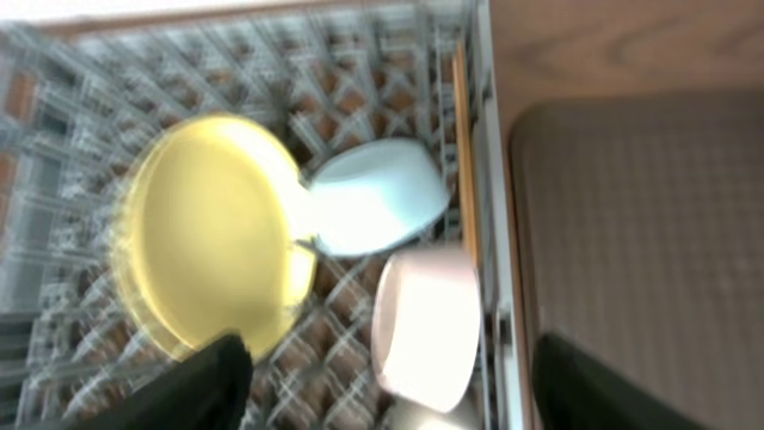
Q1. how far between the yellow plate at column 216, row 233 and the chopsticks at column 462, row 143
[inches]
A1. 8.5

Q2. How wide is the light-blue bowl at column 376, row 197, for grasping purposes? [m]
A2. 0.100

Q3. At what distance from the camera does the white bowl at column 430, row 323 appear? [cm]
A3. 24.4

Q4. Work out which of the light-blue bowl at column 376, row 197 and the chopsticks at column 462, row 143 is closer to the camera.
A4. light-blue bowl

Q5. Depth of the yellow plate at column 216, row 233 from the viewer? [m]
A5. 0.301

